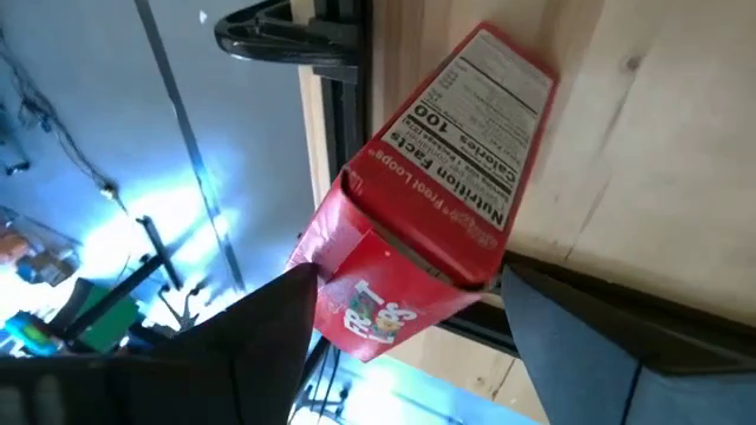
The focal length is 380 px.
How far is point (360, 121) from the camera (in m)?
0.199
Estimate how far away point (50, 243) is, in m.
3.686
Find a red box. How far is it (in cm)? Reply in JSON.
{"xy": [403, 240], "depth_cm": 8.4}
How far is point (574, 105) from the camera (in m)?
0.165
